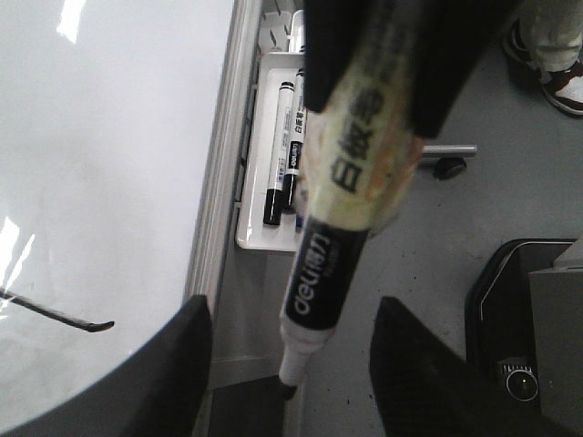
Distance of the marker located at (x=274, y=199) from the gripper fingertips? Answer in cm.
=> 29.5 cm
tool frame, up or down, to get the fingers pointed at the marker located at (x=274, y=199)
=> down
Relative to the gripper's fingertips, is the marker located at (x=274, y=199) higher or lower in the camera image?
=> higher
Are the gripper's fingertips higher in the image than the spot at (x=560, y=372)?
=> yes
